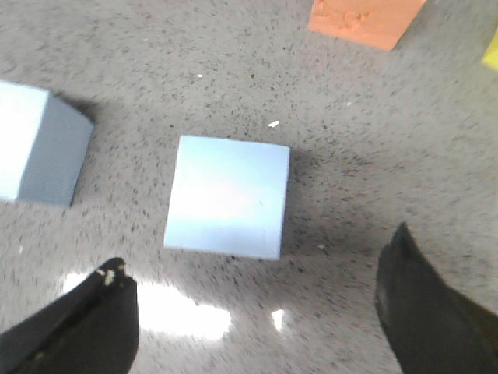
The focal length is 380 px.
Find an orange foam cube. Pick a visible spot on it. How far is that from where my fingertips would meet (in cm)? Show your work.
Where the fingertips would meet: at (256, 283), depth ≈ 11.7 cm
Orange foam cube: at (376, 23), depth ≈ 24.2 cm
Ahead = object depth - fingertip depth = 24.2 - 11.7 = 12.5 cm
Right of the fingertips ≈ 7.8 cm
Down from the fingertips ≈ -12.9 cm
Total distance = √(ahead² + right² + down²) = √(12.5² + 7.8² + (-12.9)²) = 19.6 cm
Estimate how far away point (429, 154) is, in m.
0.26
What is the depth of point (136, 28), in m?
0.27
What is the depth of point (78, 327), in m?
0.08
